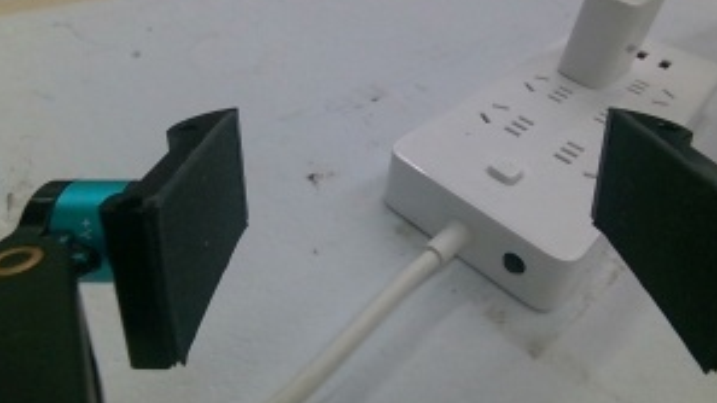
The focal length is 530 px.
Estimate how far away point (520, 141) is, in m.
0.234
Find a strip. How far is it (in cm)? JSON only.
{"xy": [539, 211], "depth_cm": 19.9}
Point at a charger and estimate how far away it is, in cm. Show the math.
Pixel: (614, 30)
Edge pixels: (580, 12), (640, 42)
Span in pixels = √((640 - 580)² + (42 - 12)²) = 67 px
Actual span ≈ 3.6 cm
Distance = focal length · actual span / span in pixels = 530 · 3.6 / 67 = 28.5 cm
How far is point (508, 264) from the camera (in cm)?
19.7
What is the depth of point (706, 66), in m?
0.311
